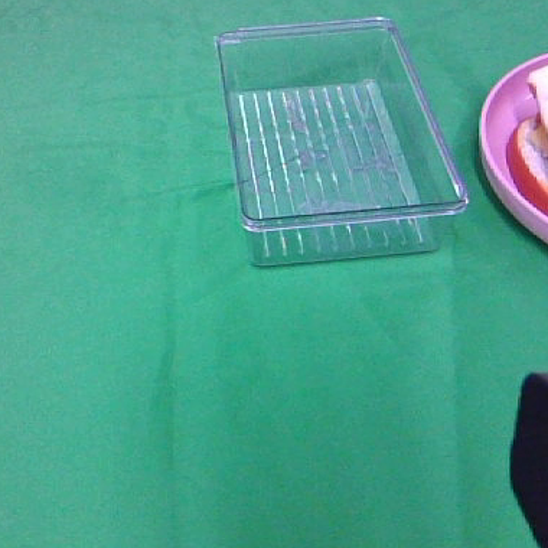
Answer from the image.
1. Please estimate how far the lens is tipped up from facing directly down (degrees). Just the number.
37
